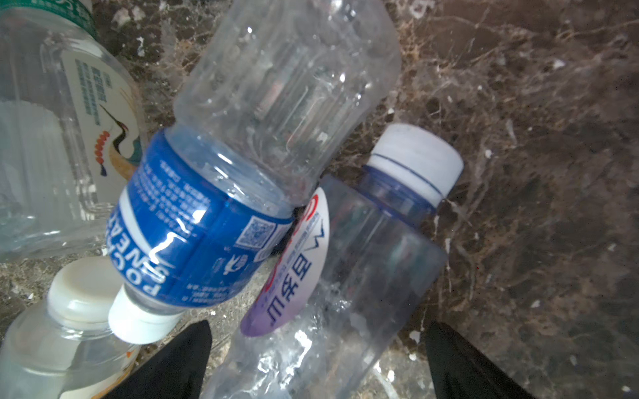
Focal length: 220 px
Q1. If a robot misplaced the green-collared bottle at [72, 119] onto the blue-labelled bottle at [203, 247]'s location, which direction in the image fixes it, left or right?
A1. left

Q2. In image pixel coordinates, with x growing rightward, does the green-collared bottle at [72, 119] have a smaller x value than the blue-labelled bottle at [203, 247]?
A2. yes

